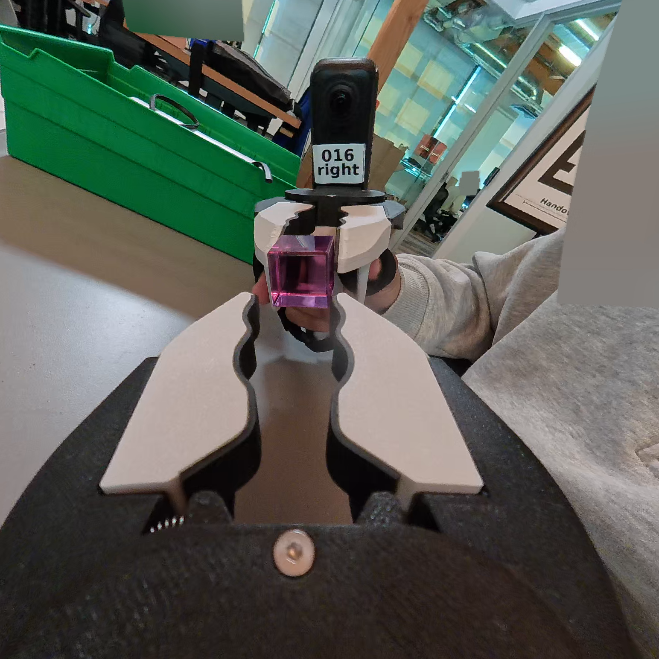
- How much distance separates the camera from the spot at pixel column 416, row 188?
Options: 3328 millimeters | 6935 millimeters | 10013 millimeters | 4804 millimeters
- 4804 millimeters
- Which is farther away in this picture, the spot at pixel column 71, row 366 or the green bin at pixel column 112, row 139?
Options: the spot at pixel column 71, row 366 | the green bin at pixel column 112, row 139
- the green bin at pixel column 112, row 139
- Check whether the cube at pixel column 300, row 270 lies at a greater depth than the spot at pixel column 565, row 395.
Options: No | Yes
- No
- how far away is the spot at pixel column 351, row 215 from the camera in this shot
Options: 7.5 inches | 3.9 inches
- 7.5 inches
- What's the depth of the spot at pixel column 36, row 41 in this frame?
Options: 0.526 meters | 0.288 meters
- 0.288 meters
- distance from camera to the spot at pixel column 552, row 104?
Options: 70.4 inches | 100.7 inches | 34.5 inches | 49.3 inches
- 100.7 inches
